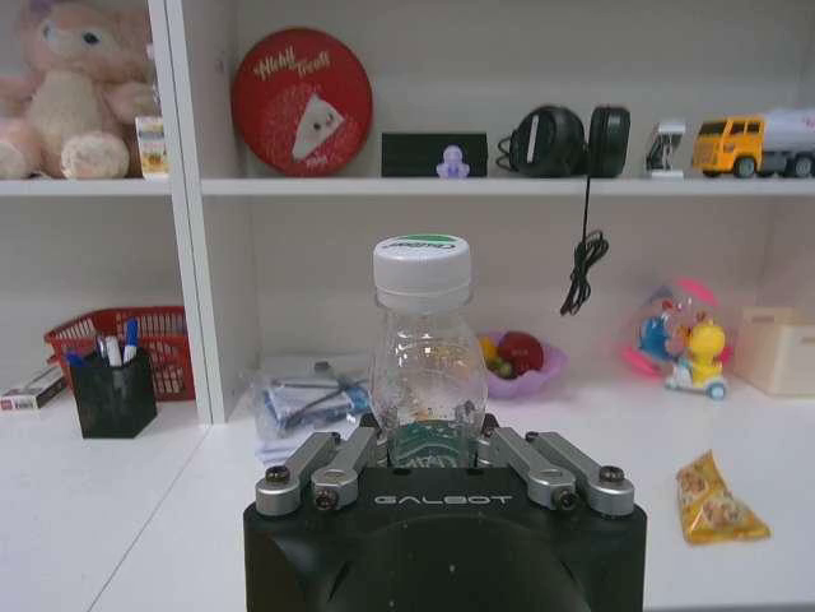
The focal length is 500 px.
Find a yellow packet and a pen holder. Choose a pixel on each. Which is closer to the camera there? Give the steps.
Yellow packet: pixel (716, 501), depth ≈ 49.6 cm
Pen holder: pixel (112, 386), depth ≈ 66.0 cm
Depths: 49.6 < 66.0
Closer to the camera: yellow packet
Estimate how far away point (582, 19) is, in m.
0.810
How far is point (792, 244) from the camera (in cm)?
87.2
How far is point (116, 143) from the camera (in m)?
0.673
